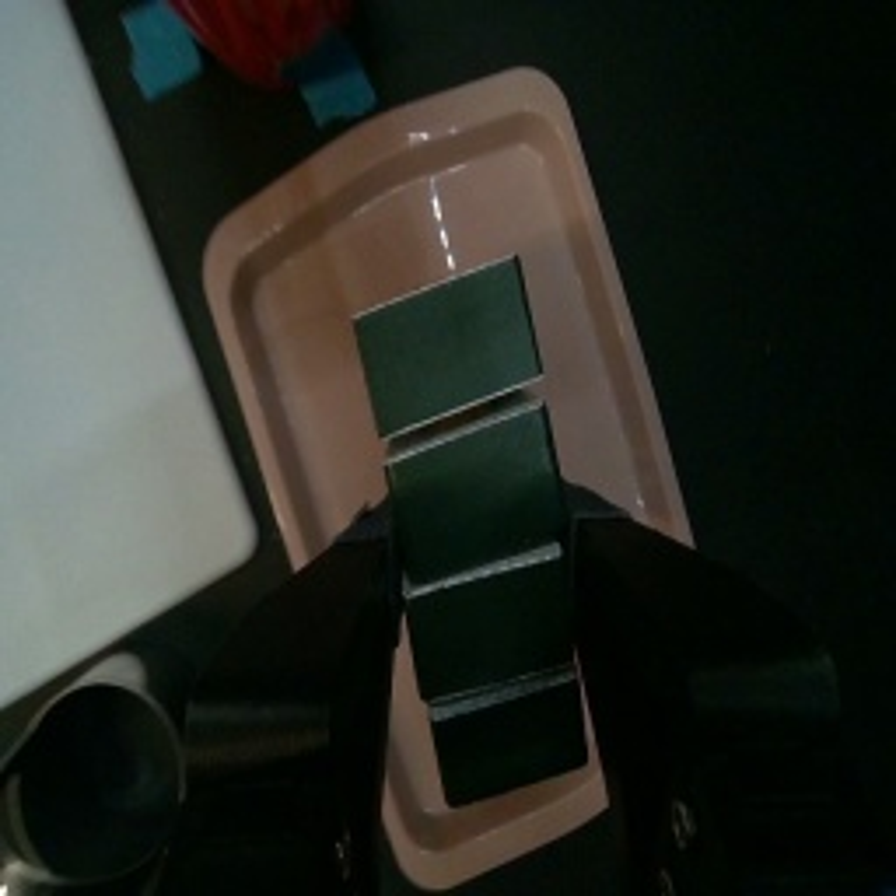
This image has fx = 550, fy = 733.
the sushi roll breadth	1.4 in.
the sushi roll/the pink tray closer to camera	The sushi roll.
